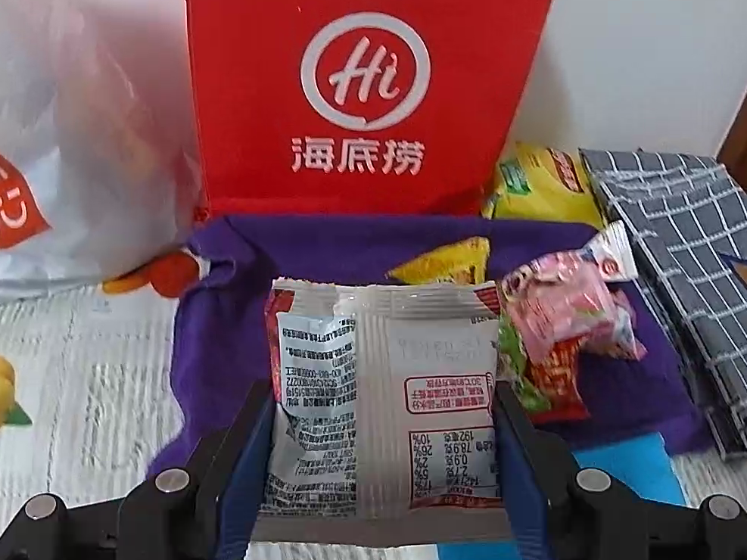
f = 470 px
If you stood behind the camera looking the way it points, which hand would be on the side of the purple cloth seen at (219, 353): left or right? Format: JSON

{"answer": "left"}

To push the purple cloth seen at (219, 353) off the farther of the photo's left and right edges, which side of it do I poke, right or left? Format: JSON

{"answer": "left"}

